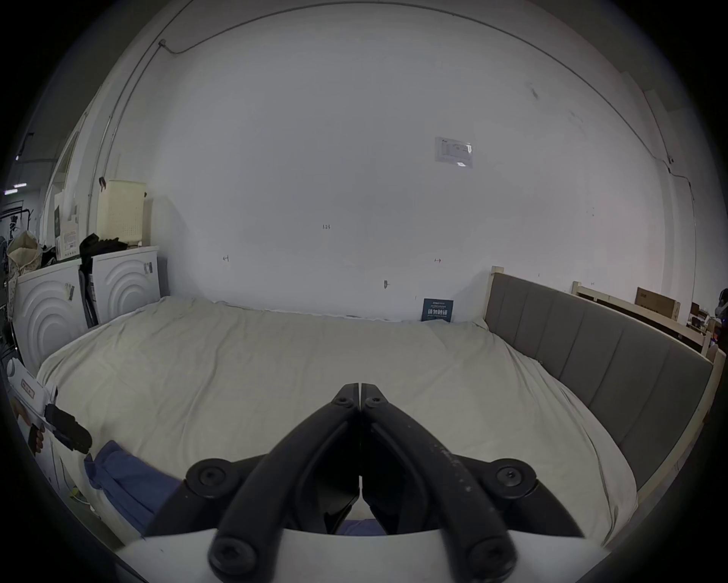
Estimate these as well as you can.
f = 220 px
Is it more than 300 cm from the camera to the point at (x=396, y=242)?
no
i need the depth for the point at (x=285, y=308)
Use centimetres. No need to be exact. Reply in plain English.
The camera sees the point at (x=285, y=308) at a depth of 120 cm.
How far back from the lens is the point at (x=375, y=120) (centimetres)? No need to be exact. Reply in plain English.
Relative to the camera, the point at (x=375, y=120) sits at a depth of 96 cm.
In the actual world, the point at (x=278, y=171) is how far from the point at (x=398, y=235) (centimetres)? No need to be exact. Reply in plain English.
Taking depth into account, the point at (x=278, y=171) and the point at (x=398, y=235) are 77 cm apart.
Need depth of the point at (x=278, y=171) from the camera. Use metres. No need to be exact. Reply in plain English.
The z-distance from the camera to the point at (x=278, y=171) is 1.04 m.
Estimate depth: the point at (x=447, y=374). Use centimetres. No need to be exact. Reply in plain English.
The z-distance from the camera to the point at (x=447, y=374) is 61 cm.
